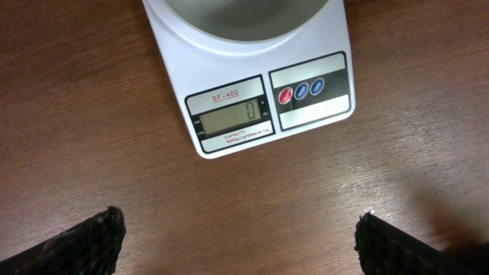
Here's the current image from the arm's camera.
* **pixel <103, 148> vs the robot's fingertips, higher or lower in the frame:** higher
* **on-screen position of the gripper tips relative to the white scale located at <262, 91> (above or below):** below
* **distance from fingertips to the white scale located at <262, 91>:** 140 mm
